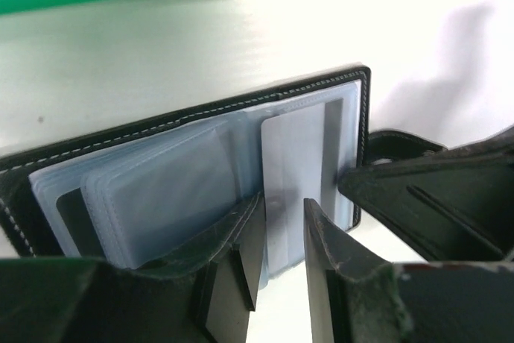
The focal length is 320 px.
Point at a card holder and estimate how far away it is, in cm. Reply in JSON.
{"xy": [110, 194], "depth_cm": 10.7}
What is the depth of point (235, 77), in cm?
12.5
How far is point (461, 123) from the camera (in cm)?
25.6
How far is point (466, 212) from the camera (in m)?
0.146
